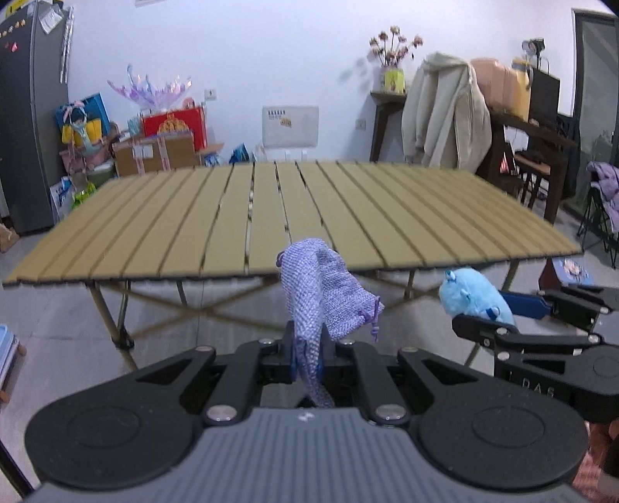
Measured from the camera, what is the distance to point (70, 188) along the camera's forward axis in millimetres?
1497

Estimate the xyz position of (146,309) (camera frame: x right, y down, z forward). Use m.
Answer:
(-0.623, 0.199, 0.984)

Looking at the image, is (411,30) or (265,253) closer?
(265,253)

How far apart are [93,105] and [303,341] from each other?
7.580ft

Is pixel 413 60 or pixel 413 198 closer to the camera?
pixel 413 198

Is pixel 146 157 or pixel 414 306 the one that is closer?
pixel 414 306

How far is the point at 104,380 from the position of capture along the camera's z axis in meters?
0.687

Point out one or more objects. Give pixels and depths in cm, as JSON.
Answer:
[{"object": "slatted table", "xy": [271, 217], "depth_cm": 49.5}, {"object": "purple pouch", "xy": [321, 294], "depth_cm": 15.1}]

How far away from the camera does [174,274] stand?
0.348 meters

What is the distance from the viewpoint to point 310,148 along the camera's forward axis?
2.246 m

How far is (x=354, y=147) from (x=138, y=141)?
169.0 cm

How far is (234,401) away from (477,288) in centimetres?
18.2

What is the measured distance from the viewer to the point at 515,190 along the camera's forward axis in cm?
123.8

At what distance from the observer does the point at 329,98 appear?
2.050m

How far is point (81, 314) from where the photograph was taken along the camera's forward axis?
91.4 centimetres

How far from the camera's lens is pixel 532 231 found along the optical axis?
499 millimetres

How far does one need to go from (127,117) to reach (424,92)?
81.03 inches

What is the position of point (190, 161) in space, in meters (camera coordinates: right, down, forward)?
(-0.683, -0.564, 1.520)
